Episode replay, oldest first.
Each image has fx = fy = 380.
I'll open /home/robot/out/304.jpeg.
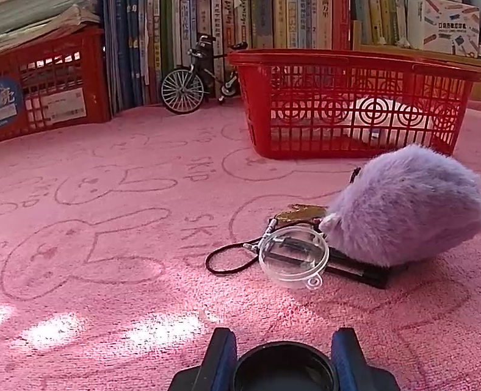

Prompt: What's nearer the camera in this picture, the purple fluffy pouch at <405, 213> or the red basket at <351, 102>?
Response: the purple fluffy pouch

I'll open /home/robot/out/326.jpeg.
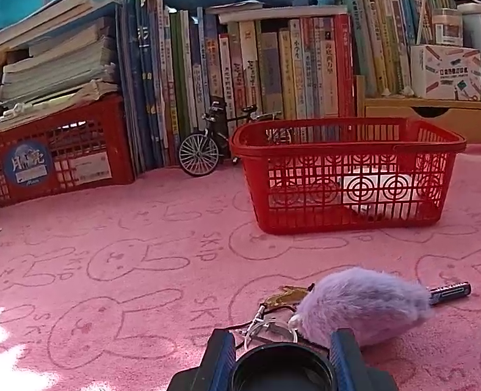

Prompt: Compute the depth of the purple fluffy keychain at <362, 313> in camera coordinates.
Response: 15 cm

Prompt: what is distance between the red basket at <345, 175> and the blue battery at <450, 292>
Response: 13 cm

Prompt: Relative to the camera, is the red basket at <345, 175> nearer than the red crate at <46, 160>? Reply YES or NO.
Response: YES

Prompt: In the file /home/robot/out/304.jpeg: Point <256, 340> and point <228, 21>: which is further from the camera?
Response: point <228, 21>

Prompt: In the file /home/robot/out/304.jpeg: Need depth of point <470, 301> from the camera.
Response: 14 cm

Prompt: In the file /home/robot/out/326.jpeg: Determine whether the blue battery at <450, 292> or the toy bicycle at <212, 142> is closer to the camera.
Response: the blue battery

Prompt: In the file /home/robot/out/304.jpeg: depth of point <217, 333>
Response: 11 cm

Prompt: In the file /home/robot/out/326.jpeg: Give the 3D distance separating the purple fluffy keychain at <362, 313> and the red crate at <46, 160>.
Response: 56 cm

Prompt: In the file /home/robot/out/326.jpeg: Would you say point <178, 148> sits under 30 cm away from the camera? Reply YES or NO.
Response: NO

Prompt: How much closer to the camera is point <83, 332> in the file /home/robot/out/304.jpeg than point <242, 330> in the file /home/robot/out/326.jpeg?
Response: 9 cm

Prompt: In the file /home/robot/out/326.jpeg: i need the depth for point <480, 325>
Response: 19 cm

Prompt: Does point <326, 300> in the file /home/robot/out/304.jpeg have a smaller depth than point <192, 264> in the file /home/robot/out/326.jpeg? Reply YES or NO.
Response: YES

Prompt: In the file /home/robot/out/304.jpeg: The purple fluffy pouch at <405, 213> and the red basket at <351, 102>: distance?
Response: 17 cm

